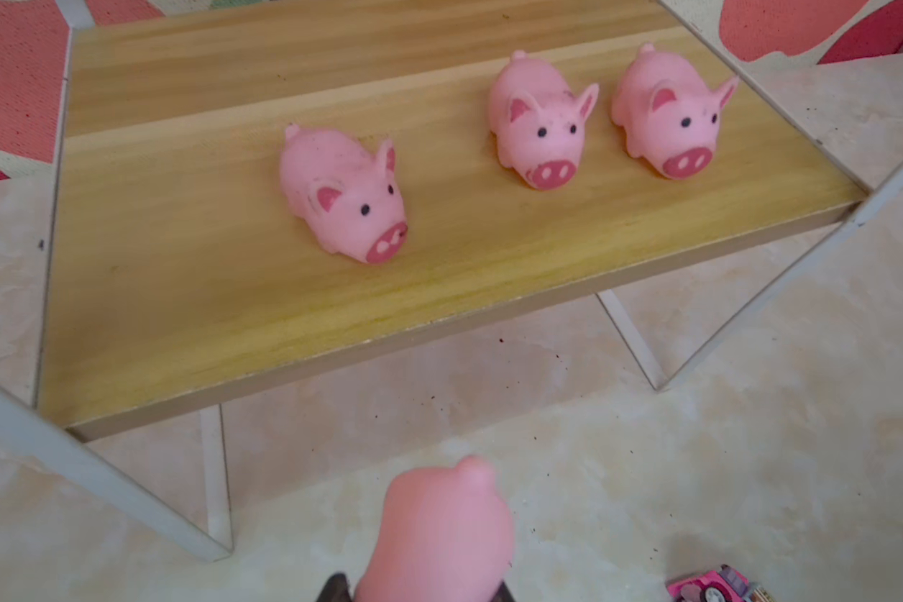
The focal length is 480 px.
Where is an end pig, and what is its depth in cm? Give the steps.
Position in the image: (667, 108)
Edges: (616, 94), (718, 132)
Span in the image = sqrt((718 - 616)^2 + (132 - 94)^2) = 109 px
Actual span ≈ 3.9 cm
Depth = focal length * actual span / span in the image = 480 * 3.9 / 109 = 17.2 cm
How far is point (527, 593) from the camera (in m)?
0.254
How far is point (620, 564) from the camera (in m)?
0.262
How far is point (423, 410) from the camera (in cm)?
30.7
